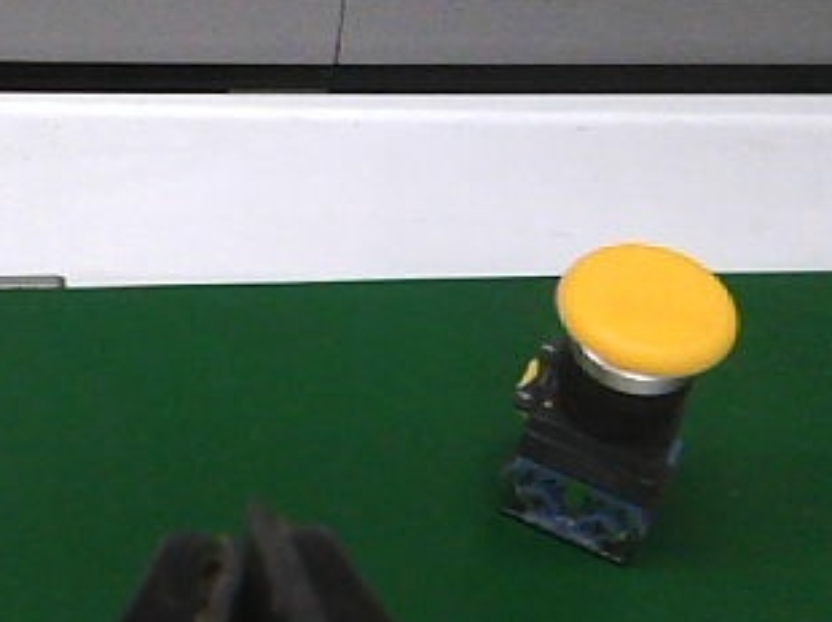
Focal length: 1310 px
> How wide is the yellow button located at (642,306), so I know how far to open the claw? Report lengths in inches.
Approx. 1.5 inches.
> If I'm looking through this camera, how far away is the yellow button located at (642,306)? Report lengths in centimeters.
Approx. 29.7 centimeters.
